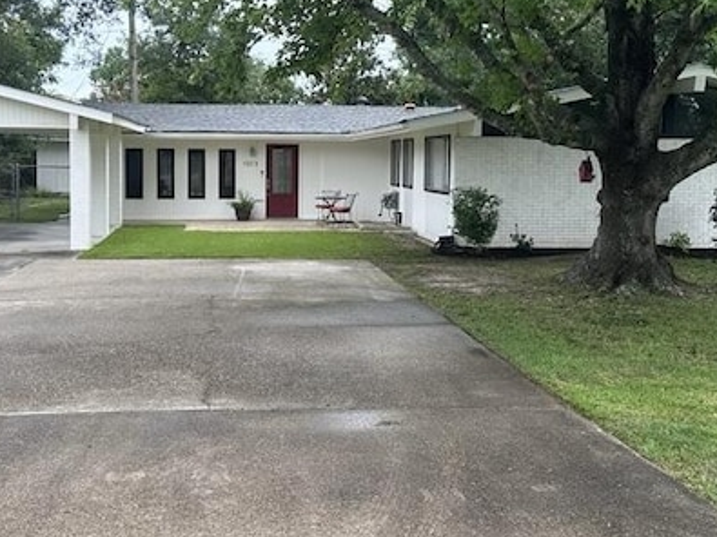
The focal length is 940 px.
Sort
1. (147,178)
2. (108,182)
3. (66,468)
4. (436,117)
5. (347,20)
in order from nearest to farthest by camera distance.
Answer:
(66,468) < (347,20) < (436,117) < (108,182) < (147,178)

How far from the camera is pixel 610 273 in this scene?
12134 millimetres

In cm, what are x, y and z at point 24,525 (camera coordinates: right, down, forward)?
(-147, 113, 428)

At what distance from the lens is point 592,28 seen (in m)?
25.4

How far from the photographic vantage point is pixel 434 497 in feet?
15.2

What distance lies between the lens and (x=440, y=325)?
31.4 ft

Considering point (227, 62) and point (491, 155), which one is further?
point (491, 155)

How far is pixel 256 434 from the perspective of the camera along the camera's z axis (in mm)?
5722

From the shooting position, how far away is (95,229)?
62.7 ft

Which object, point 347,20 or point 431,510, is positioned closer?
point 431,510

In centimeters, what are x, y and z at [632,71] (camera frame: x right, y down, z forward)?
(358, -257, 1202)

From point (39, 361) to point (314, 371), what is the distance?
2292 mm

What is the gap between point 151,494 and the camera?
4.68 m

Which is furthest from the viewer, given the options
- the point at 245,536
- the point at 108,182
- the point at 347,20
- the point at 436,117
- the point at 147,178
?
the point at 147,178

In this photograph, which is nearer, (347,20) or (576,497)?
(576,497)

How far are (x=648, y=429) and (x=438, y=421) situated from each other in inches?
51.1

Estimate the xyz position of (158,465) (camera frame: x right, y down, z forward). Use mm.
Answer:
(-1066, 1048, 5141)

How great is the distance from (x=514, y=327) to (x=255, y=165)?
1615cm

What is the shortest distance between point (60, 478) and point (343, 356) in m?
3.42

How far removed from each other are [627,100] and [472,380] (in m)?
6.36

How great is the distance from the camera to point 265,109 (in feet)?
86.9

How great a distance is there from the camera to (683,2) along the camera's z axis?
880 cm

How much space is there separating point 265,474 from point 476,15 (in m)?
6.32
